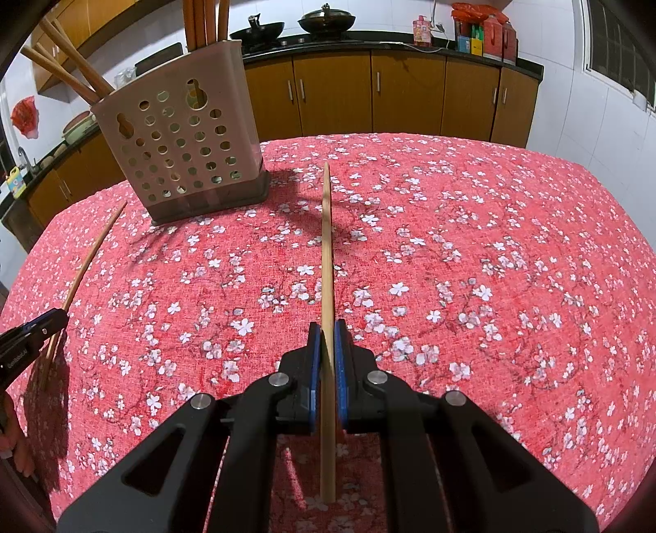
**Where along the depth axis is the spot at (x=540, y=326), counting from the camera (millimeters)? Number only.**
113

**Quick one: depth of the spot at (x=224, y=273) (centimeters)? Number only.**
16.2

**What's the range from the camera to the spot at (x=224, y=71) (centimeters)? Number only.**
12.1

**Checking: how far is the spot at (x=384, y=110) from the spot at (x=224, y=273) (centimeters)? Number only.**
131.7

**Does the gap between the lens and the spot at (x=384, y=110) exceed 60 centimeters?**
Yep.

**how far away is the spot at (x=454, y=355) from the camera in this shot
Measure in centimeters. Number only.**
11.4

